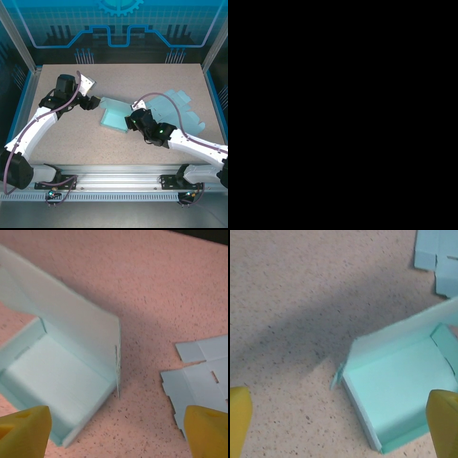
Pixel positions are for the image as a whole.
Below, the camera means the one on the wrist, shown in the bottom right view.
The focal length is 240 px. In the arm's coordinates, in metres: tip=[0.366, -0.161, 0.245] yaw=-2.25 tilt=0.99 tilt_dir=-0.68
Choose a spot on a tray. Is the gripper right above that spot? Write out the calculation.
Tray: pixel (409, 387)
Spot straight below the gripper: (338, 433)
Error right in the image ≈ 0.095 m
Error up in the image ≈ 0.056 m
Image right, in the arm's axes = (cos(yaw), sin(yaw)) = (cos(-2.25), sin(-2.25)) = (-0.628, -0.778)
Image up, in the arm's axes = (-sin(yaw), cos(yaw)) = (0.778, -0.628)
Move = error right · image right + error up · image up = 0.095 · (-0.628, -0.778) + 0.056 · (0.778, -0.628) = (-0.016, -0.109) m
Target = tip + move = (0.366, -0.161) + (-0.016, -0.109) = (0.350, -0.270) m
Distance to move = √((-0.016)² + (-0.109)²) = 0.110 m
Lined up (within 0.02 m)? 0.110 ≥ 0.02, so no
